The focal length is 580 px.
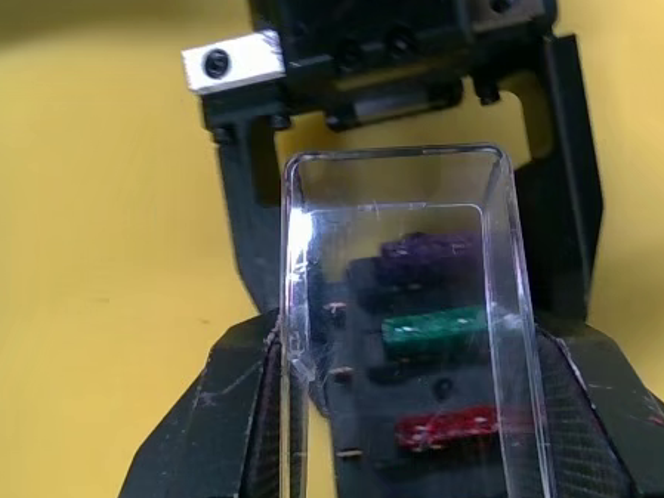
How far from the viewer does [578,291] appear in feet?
0.392

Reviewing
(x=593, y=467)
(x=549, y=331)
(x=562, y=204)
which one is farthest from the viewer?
(x=562, y=204)

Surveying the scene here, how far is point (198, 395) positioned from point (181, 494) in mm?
14

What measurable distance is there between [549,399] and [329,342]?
1.39 inches

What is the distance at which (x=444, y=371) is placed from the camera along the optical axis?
93mm

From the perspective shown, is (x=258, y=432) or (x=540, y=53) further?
(x=540, y=53)

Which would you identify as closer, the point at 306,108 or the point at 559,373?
the point at 559,373

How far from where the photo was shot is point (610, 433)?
0.204 ft

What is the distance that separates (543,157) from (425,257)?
43mm

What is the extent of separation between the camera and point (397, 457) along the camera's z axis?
9.0 centimetres

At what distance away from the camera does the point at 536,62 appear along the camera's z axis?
0.403 ft

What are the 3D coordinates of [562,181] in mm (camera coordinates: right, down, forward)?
(48, -14, 119)

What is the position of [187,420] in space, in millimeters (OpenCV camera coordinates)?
(-17, 20, 67)

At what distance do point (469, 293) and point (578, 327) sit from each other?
0.060ft

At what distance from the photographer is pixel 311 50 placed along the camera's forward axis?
113 millimetres

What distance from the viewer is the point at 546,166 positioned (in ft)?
0.399

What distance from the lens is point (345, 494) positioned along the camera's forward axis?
0.295 feet

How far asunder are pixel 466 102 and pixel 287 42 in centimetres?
6.1

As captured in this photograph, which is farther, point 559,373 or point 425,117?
point 425,117

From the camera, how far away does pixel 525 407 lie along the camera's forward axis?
0.280 feet

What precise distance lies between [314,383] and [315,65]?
0.197ft

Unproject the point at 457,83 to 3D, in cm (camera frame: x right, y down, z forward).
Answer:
(3.1, -4.0, 14.4)

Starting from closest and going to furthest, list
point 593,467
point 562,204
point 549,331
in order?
point 593,467 < point 549,331 < point 562,204
